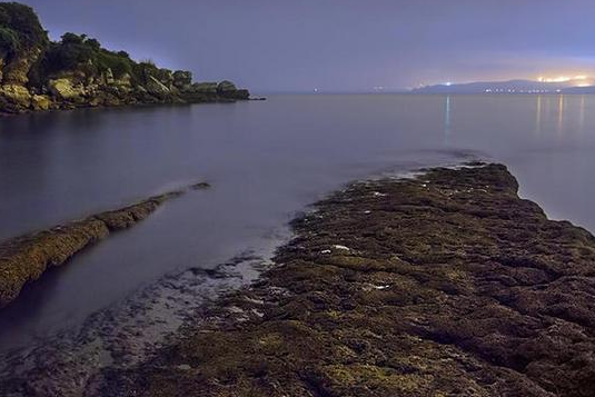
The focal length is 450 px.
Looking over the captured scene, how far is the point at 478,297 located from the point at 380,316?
1551 millimetres

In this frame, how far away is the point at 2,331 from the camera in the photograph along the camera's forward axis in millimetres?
6086

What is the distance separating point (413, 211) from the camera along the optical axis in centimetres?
1143

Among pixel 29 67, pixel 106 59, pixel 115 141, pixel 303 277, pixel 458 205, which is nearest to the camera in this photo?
pixel 303 277

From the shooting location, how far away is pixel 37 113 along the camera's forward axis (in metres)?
46.9

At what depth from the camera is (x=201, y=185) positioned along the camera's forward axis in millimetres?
16567

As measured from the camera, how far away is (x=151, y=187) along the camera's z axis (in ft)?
52.5

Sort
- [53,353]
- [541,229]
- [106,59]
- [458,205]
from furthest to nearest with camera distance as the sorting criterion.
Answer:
[106,59]
[458,205]
[541,229]
[53,353]

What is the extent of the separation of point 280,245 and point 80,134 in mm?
27048

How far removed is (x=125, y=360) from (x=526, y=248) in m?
7.03

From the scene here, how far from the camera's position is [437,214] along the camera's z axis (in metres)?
11.2

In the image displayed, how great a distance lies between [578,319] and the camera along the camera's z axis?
5818mm

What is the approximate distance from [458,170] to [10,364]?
1647 centimetres

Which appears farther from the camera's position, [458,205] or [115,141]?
[115,141]

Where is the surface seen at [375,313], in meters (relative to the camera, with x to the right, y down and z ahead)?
(1.02, 1.51, 6.15)

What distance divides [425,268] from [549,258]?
2.06 meters

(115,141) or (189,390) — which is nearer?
(189,390)

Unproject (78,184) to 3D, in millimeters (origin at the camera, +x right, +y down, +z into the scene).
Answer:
(-8221, -538, 16159)

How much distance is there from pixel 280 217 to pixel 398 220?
3352 mm

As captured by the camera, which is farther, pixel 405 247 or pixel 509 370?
pixel 405 247

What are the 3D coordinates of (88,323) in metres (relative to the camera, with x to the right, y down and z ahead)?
(-3.07, 1.82, 6.44)

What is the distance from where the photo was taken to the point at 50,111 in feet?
166

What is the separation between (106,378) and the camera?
5.04 metres
